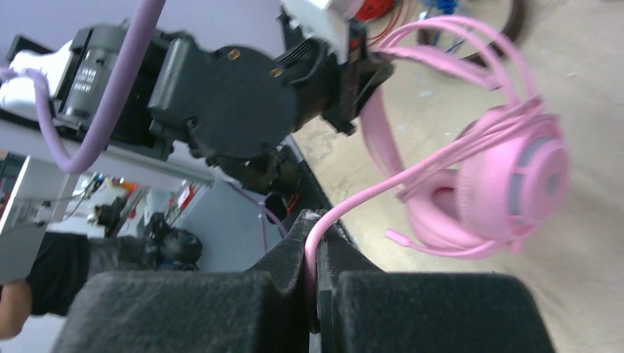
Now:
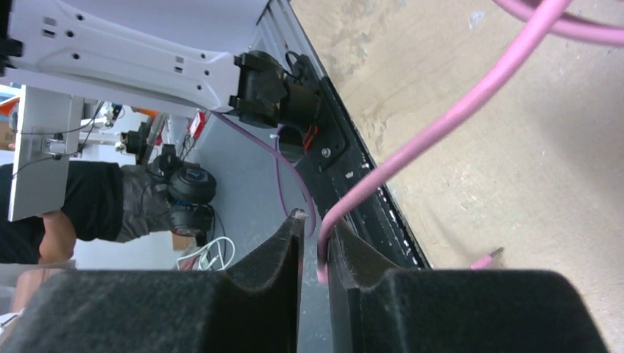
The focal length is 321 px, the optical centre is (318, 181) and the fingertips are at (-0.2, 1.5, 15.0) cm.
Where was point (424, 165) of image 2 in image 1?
[372, 232]
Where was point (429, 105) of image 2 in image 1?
[377, 179]
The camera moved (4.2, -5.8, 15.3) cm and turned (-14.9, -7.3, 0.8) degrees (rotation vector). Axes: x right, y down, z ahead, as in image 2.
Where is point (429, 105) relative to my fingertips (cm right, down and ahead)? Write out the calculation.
Match in image 1: (377, 179)
Lens distortion: small
Without the rotation = (377, 179) rotated by (14.9, 7.3, -0.8) degrees = (423, 91)
Shift in y = 91 - 105 = -14 px
Pixels from centre = 91 - 181 = -90 px
Depth = (focal length * move down - pixels from centre * move ahead) / shift = (321 * (-5.8) - (-90) * 15.3) / (-14) = (-1861.8 - (-1377)) / (-14) = -484.8 / (-14) = 34.6 cm
Right of the camera ~ 12.1 cm
Down from the camera ~ -8.3 cm
From the fingertips = (right, down, depth) - fingertips = (12.1, -8.3, 34.6) - (-0.2, 1.5, 15.0) = (12.3, -9.8, 19.6) cm
If I closed now, would that point be between the fingertips? no
